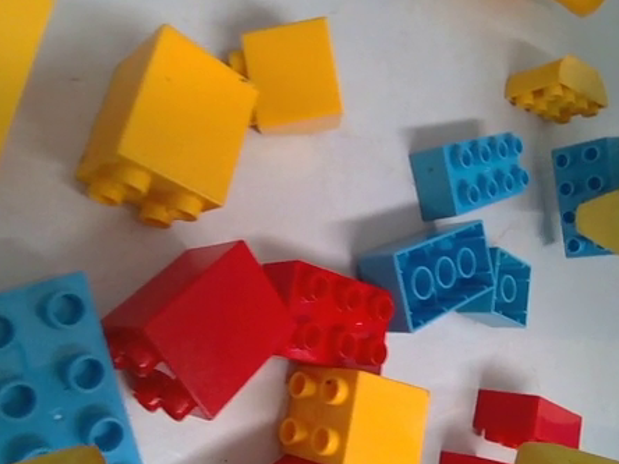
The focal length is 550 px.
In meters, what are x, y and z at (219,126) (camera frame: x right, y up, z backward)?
(-0.024, 0.028, -0.149)

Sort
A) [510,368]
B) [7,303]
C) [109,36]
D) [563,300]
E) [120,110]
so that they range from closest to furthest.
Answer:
[7,303] < [120,110] < [109,36] < [510,368] < [563,300]

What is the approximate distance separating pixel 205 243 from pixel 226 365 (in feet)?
0.163

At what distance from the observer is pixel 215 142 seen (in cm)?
14.8

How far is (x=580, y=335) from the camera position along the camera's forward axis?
1.151 ft

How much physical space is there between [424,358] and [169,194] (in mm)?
149

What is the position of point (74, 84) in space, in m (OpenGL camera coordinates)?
(-0.067, 0.042, -0.157)

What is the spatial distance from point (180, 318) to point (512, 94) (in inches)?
9.90

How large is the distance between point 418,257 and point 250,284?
9.9 cm

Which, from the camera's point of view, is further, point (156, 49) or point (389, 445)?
point (389, 445)

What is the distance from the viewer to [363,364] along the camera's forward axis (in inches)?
7.52

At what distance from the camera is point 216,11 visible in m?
0.192

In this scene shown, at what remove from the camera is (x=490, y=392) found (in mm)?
266

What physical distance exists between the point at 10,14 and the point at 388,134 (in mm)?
161

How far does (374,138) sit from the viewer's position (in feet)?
0.784

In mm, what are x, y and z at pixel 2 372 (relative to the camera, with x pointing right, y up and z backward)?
(-68, -31, -118)

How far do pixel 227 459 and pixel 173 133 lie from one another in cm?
10.5

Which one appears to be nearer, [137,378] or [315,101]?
[137,378]

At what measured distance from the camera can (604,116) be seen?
0.413m

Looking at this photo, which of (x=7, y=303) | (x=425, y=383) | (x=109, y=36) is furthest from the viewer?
(x=425, y=383)

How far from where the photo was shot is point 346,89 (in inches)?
9.10

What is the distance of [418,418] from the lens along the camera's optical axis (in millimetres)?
190

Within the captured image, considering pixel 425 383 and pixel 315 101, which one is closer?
pixel 315 101
